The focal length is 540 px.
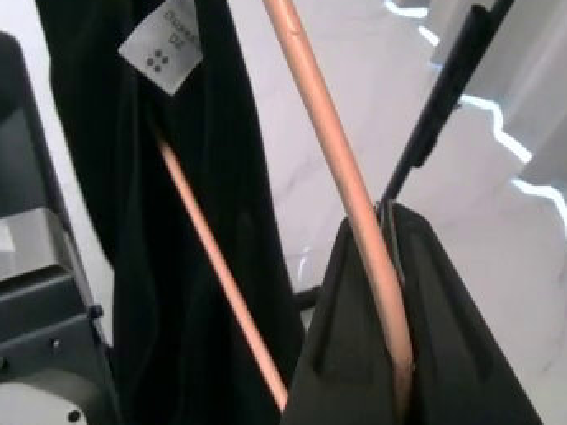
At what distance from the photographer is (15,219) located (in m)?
0.400

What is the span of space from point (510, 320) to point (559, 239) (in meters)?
0.323

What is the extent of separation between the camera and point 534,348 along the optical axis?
1.211 m

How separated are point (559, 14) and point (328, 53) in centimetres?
69.5

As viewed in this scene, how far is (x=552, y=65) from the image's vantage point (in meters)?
1.368

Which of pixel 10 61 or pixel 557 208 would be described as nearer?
pixel 10 61

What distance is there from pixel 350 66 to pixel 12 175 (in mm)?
1424

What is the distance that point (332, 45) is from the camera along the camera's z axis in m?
1.762

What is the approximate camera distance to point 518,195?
1484 mm

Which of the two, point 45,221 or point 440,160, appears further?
point 440,160

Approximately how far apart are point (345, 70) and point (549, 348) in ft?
3.343

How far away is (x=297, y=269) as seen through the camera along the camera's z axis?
1.258 m

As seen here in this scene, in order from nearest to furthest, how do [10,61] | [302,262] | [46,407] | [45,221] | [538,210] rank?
[46,407], [45,221], [10,61], [302,262], [538,210]

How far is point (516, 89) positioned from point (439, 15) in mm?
413

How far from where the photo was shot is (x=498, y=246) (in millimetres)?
1373

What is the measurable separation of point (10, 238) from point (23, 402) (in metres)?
0.116

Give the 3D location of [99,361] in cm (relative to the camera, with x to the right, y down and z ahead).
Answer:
(-12.5, 10.2, 37.4)

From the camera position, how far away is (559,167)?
4.596 feet

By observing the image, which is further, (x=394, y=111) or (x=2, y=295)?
(x=394, y=111)

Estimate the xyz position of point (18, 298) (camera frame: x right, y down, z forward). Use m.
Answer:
(-0.179, 0.059, 0.378)

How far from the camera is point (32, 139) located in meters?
0.448

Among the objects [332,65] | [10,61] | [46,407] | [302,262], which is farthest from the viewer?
[332,65]

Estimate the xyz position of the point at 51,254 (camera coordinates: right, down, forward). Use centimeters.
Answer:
(-16.0, 3.0, 38.7)
